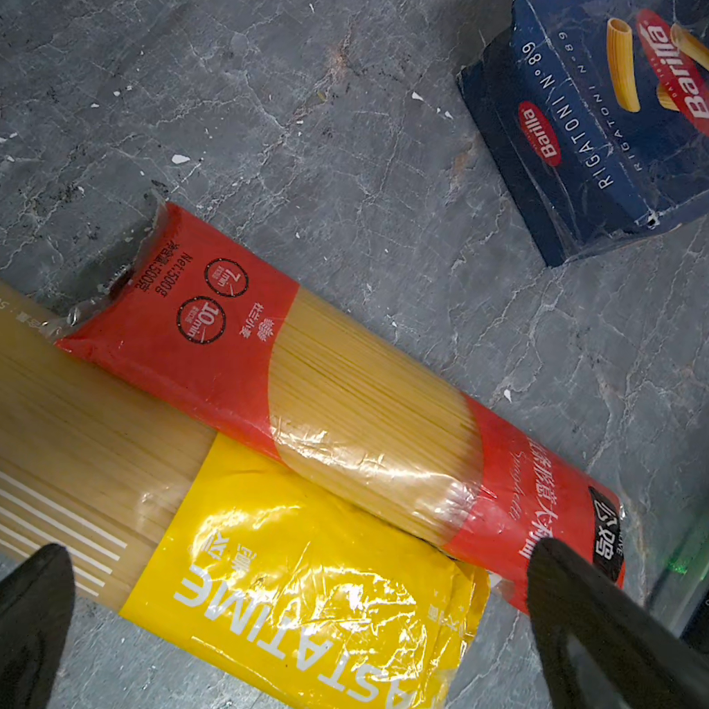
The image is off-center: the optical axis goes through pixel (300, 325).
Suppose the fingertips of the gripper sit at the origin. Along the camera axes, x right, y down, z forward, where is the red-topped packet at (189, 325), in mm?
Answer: [-47, -44, 105]
